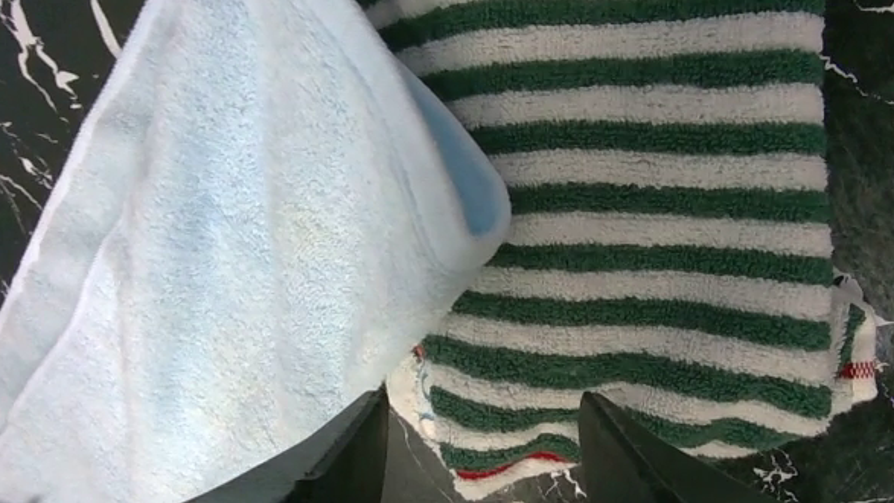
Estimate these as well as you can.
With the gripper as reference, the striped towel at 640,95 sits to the right.
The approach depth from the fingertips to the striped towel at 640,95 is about 0.060 meters.
